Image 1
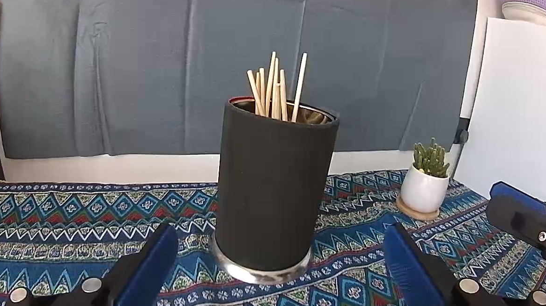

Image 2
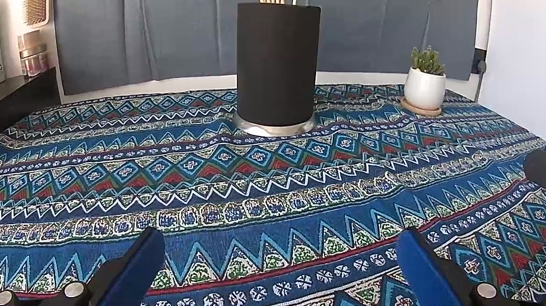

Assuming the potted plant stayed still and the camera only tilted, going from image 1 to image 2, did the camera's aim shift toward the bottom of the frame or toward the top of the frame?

toward the bottom of the frame

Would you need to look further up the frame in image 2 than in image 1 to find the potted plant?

yes

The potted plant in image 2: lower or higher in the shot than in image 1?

higher

